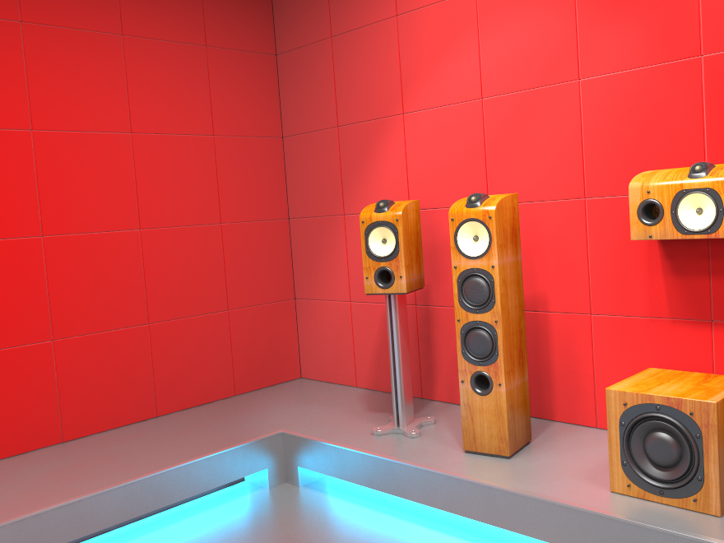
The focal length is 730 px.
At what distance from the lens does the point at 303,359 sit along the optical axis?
15.0 ft

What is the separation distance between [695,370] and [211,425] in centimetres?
224

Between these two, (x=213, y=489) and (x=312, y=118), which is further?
(x=312, y=118)

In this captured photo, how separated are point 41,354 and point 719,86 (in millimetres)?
3136

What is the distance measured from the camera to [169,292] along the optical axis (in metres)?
3.95

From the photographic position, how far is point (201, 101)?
4073 millimetres

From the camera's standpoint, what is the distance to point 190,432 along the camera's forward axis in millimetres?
3573

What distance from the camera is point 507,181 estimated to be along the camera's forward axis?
336 cm

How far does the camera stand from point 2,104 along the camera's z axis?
3.34 metres

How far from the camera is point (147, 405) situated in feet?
12.7

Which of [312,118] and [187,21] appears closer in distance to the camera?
[187,21]

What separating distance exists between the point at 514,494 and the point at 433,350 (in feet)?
4.27

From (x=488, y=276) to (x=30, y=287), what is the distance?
6.99 ft

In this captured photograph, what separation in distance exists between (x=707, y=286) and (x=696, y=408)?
27.7 inches

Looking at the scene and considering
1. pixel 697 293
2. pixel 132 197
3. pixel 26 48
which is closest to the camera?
pixel 697 293

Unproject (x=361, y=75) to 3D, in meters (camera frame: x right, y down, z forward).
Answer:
(0.00, -1.07, 3.95)

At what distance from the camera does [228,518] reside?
3125mm

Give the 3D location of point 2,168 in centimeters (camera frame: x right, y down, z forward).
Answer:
(-164, -47, 334)

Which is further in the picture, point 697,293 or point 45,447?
point 45,447

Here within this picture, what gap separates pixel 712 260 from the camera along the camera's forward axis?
2750 millimetres

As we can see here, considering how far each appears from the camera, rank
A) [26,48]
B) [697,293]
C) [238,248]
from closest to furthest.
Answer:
1. [697,293]
2. [26,48]
3. [238,248]

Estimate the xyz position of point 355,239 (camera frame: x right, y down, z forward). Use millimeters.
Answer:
(-35, -184, 4117)

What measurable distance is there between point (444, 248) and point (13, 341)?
2.09 meters
